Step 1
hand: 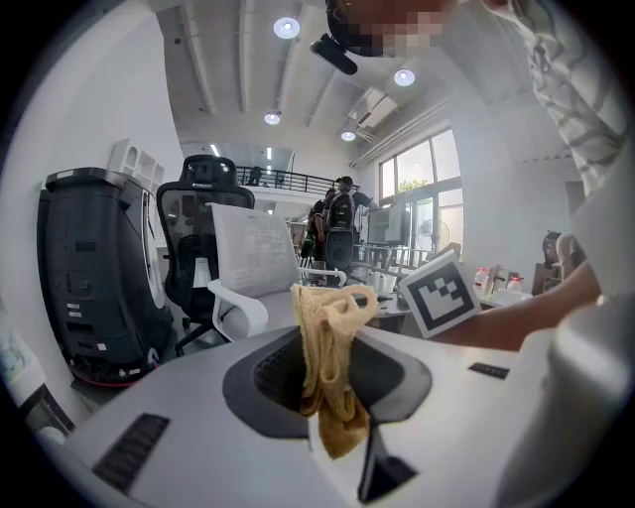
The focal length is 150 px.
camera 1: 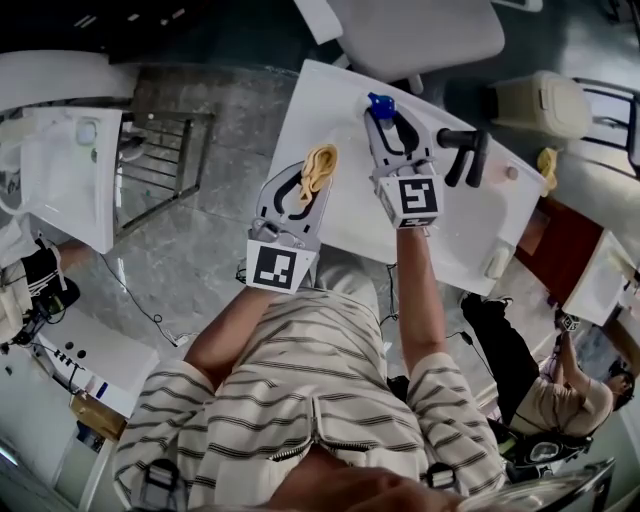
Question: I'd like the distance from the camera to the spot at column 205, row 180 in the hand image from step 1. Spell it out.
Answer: fifty-six centimetres

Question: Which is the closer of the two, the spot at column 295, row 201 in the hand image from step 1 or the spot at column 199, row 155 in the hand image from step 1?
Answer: the spot at column 199, row 155 in the hand image from step 1

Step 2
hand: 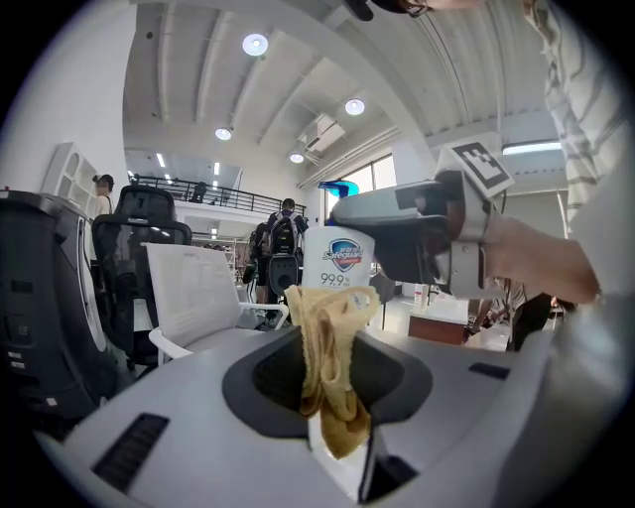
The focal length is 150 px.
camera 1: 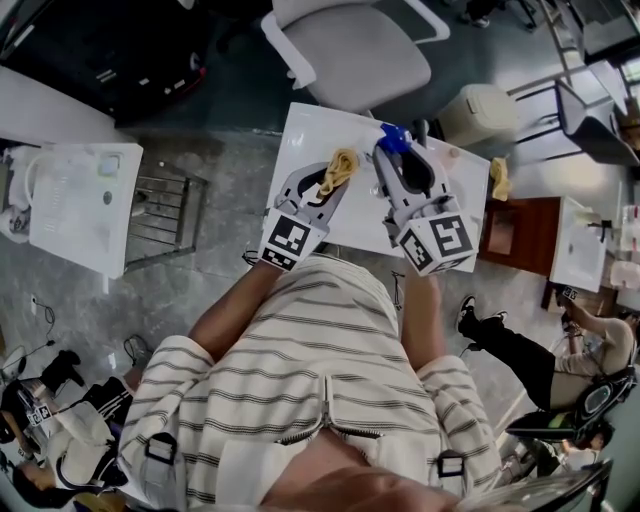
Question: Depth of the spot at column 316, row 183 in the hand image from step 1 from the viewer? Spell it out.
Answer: five hundred seventy-six centimetres

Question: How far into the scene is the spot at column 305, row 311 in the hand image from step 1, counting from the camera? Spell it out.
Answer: nine centimetres

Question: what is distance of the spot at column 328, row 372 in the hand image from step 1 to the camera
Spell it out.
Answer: eight centimetres

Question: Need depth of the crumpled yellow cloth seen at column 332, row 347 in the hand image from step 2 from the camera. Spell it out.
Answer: eight centimetres

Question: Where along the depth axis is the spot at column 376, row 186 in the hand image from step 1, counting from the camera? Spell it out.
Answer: five hundred forty-six centimetres

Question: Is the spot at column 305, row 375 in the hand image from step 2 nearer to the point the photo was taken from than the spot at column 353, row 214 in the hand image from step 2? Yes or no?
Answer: yes

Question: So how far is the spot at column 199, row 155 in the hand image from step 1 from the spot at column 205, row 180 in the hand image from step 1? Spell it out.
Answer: fourteen centimetres

